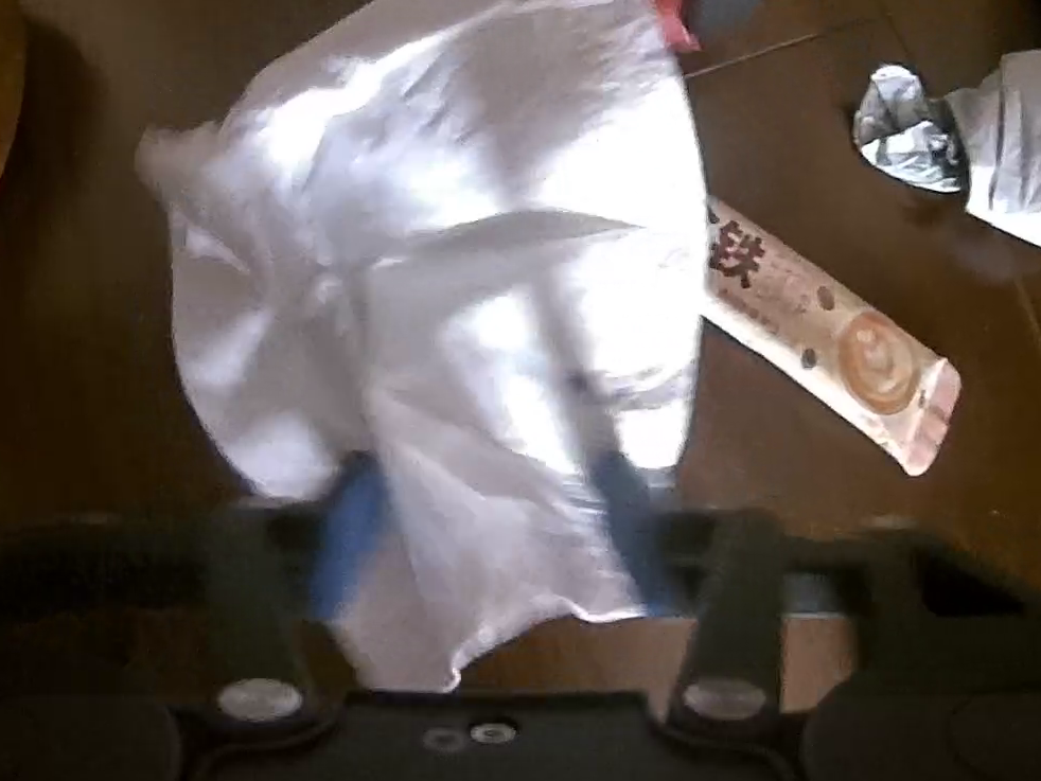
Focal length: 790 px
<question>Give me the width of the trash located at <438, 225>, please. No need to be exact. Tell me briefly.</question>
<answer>In reality, the trash located at <438, 225> is 100 millimeters wide.</answer>
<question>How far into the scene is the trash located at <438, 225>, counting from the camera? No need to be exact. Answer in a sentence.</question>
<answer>The distance from the camera to the trash located at <438, 225> is 135 millimeters.</answer>
